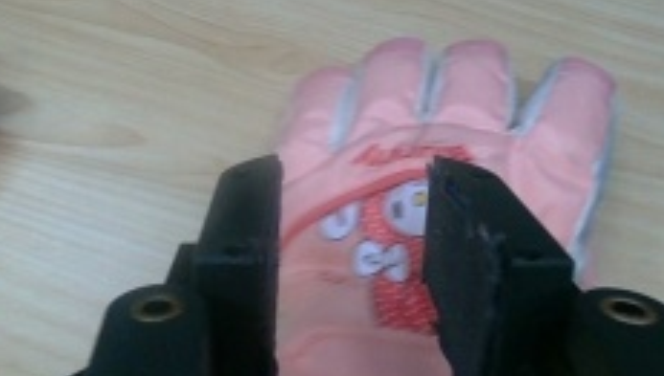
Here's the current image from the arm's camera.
Euclidean the pink glove at pixel x=452, y=127–point x=656, y=176: 10.4 cm
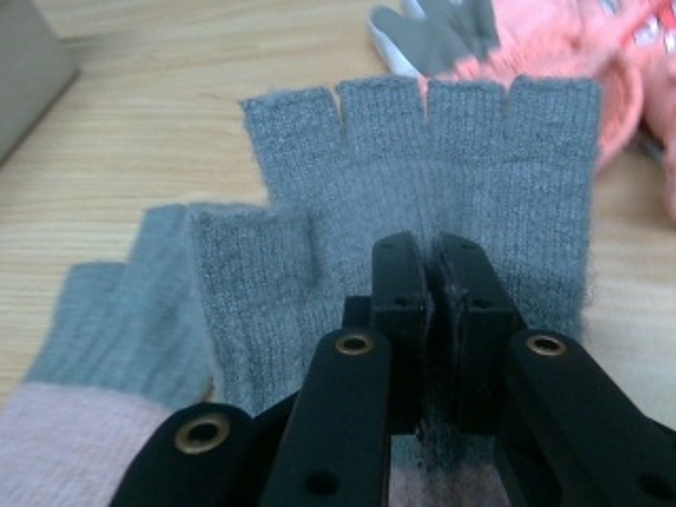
Euclidean point x=674, y=393–the grey fingerless glove at pixel x=427, y=180: 12.0 cm
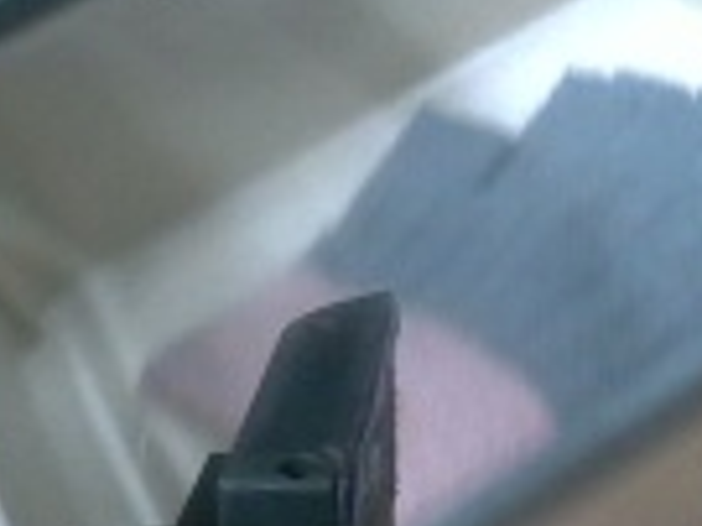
Euclidean the folded glove at pixel x=652, y=200–point x=678, y=59: 6.0 cm
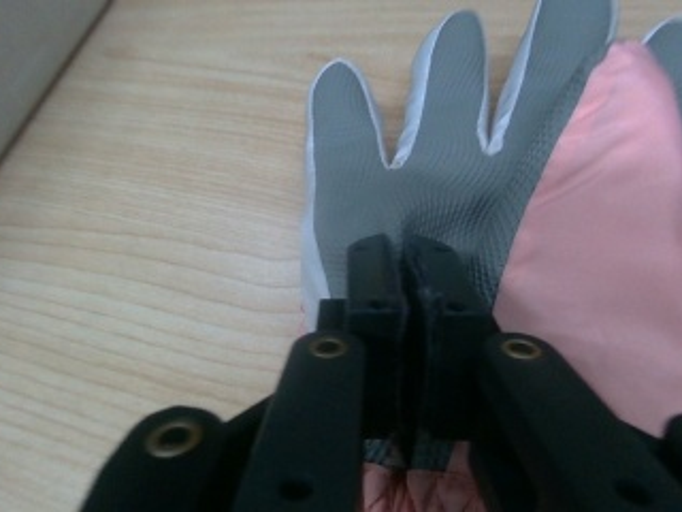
Euclidean point x=661, y=214–point x=648, y=412: 4.0 cm
